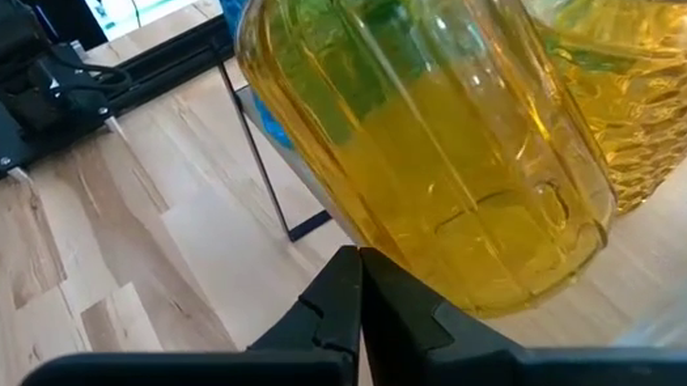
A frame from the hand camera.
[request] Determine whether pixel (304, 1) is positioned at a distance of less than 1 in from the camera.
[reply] No.
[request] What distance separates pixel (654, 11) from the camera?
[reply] I'd estimate 9.9 cm.
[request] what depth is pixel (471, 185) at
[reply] That's 9.3 cm.
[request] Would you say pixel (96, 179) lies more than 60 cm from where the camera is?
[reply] No.
